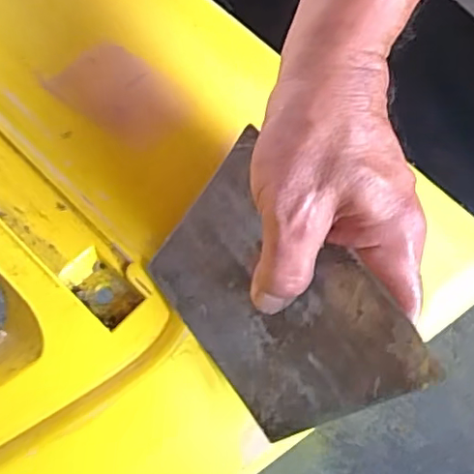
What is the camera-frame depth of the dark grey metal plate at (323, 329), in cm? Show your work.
Opposite edges: (240, 133), (425, 386)
Physical size across the line of sight ≈ 15.6 cm
Size in pixels = √((425 − 240)² + (386 − 133)²) = 313 px
Focal length ≈ 580 px
Depth = focal length × physical size ÷ size in pixels = 580 × 15.6 ÷ 313 = 28.9 cm
